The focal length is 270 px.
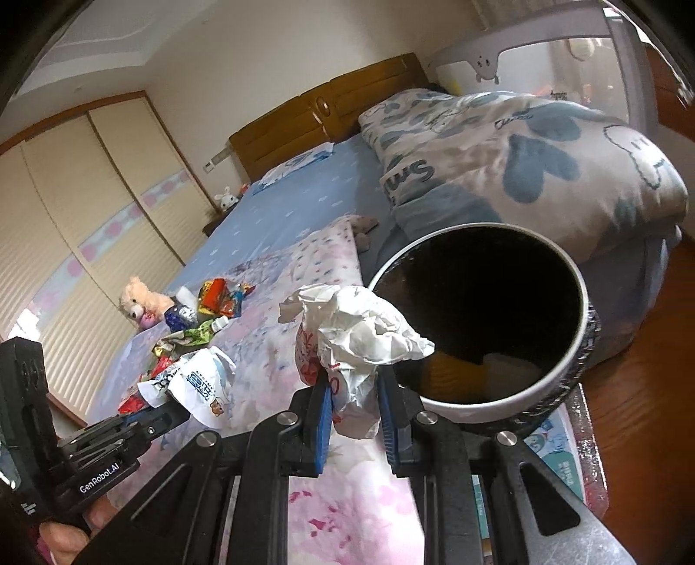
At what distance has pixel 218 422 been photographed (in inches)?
6.48

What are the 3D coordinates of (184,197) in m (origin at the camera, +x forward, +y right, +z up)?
(2.055, -1.615, 0.958)

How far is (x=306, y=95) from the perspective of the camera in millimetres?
1715

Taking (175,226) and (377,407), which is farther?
(175,226)

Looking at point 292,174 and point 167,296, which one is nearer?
point 167,296

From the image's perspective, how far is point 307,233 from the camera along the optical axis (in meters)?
0.746

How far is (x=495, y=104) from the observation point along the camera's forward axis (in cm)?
51.9

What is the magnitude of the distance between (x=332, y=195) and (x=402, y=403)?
3.104 ft

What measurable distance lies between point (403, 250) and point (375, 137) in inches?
44.55

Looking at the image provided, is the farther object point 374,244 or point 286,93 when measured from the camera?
point 286,93

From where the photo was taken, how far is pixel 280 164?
82.55 inches

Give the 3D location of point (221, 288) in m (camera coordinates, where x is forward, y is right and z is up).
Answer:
(0.412, -0.222, 0.017)

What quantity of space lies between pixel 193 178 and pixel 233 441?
2.965 m

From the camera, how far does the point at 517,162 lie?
0.278 meters

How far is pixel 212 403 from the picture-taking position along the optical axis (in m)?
0.161

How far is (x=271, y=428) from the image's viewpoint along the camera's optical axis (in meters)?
0.072

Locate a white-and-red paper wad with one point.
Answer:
(354, 337)

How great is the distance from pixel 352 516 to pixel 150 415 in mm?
151

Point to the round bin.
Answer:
[582,347]
